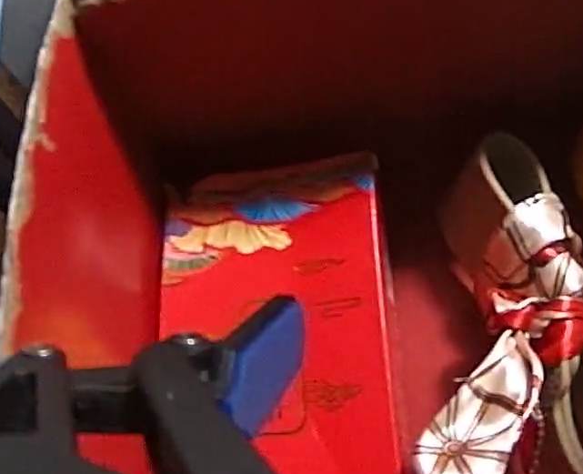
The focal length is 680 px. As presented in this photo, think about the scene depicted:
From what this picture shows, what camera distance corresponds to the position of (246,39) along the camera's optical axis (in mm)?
206

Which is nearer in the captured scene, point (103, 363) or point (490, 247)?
point (103, 363)

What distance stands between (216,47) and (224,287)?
0.082 meters

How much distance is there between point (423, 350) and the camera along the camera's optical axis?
252 mm

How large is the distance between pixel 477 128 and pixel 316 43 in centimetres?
7.7

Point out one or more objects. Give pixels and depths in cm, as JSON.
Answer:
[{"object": "red patterned packet", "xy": [291, 250], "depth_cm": 23.7}, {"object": "open red cardboard box", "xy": [69, 196], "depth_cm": 18.8}]

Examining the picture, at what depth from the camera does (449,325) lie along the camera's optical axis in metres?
0.254

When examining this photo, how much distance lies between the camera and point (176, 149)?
0.829 feet

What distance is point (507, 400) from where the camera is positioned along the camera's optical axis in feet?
0.619

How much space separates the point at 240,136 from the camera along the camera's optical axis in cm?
24.8

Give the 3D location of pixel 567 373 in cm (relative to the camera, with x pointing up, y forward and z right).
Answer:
(-4.4, 19.4, 8.3)

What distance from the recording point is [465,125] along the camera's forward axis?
247 millimetres

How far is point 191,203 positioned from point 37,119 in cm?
8.8

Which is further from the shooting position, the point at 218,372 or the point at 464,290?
the point at 464,290

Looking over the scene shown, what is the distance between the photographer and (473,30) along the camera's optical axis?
0.204 m

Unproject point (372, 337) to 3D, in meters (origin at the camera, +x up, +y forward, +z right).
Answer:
(-0.032, 0.214, 0.025)

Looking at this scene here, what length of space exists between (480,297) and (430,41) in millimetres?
92

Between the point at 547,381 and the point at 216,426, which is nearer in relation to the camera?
the point at 216,426
